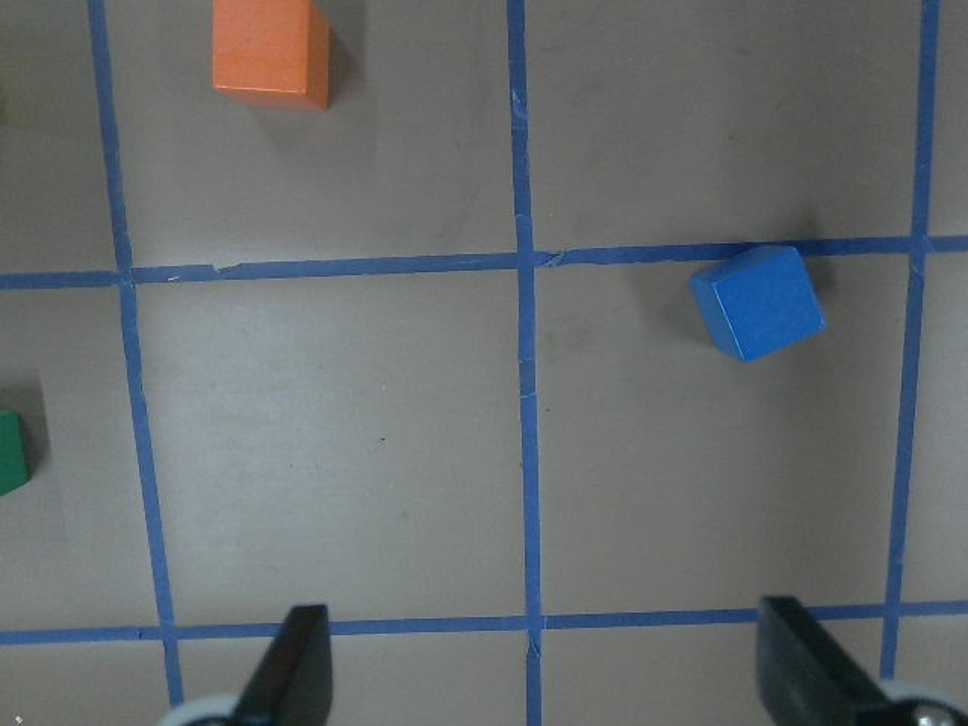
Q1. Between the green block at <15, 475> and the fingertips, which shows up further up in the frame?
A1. the green block at <15, 475>

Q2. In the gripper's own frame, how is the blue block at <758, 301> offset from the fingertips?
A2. 0.133 meters right, 0.066 meters up, 0.227 meters forward

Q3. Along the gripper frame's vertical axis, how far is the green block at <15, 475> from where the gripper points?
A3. 0.043 meters down

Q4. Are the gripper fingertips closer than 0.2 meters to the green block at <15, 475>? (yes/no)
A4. no

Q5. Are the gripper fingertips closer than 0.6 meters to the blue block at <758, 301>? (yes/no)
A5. yes

